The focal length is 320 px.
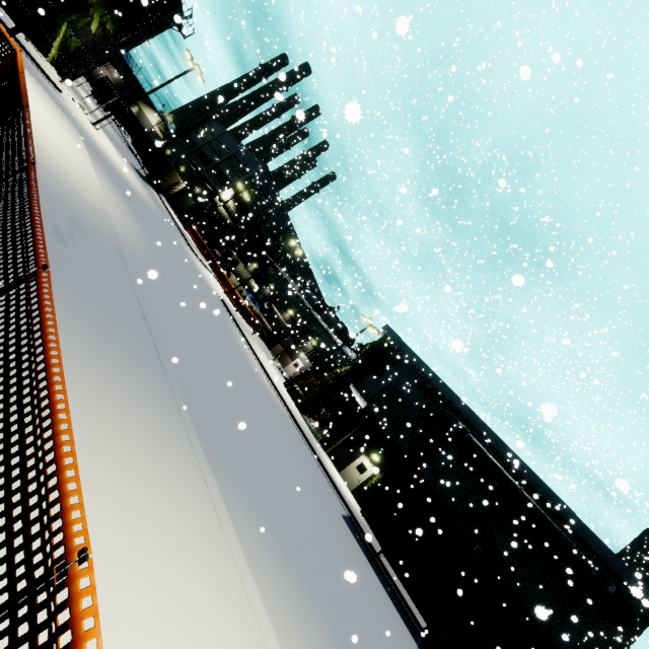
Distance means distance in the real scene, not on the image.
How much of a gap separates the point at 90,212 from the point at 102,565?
10.7m

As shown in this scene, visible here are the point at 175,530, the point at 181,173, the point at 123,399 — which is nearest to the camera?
the point at 175,530

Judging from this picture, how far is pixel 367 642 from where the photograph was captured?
897 centimetres

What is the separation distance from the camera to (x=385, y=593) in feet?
48.1

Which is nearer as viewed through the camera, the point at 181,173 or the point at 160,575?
the point at 160,575

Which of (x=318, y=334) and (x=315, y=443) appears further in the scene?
(x=318, y=334)

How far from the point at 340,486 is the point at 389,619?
28.8ft

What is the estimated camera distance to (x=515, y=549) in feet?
66.1

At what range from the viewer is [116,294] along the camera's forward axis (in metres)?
7.93

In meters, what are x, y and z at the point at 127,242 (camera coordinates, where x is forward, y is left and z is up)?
(13.16, 8.00, 3.31)

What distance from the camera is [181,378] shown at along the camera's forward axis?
29.5 ft

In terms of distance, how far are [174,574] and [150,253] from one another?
1522cm

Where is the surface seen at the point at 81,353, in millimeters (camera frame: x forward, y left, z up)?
(5125, 3836, -456)

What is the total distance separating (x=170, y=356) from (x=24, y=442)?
734cm

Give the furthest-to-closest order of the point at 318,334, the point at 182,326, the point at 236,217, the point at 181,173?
1. the point at 181,173
2. the point at 236,217
3. the point at 318,334
4. the point at 182,326

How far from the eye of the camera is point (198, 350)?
40.8ft

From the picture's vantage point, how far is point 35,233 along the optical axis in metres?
3.89

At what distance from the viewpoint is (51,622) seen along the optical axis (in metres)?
1.75

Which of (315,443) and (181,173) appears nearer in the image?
(315,443)

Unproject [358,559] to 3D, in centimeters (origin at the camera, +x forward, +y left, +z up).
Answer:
(1416, -148, -1025)

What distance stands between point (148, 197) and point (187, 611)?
35108mm

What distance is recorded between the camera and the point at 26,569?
1.93 meters

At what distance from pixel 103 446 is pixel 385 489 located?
14976 mm
